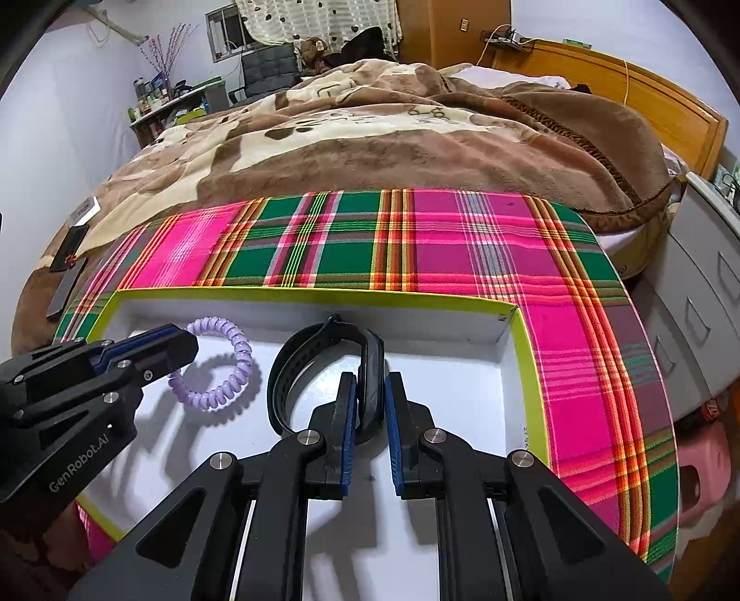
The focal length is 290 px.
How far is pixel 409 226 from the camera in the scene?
0.713 ft

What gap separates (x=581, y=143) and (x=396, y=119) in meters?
0.453

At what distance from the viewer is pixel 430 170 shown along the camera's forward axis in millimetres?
406

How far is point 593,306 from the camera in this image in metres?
0.156

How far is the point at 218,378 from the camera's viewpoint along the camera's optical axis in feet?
0.473

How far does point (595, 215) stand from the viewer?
1.192 feet

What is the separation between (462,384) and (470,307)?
0.039 m

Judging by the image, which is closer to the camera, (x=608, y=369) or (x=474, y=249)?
(x=608, y=369)

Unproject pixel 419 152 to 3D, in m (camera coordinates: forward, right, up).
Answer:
(0.445, 0.092, 0.279)

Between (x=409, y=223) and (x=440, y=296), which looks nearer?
(x=440, y=296)

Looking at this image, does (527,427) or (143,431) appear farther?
(143,431)

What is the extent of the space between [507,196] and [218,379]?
0.286m

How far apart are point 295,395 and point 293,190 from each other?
0.362m

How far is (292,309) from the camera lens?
0.486ft

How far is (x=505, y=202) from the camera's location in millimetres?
234

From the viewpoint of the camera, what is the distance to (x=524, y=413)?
0.341ft

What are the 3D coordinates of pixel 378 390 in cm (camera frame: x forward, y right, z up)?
(11.6, 0.4, -3.4)

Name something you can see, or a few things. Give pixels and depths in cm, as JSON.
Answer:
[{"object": "tray", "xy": [509, 366], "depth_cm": 12.7}, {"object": "black wristband", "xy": [323, 370], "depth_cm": 14.5}]
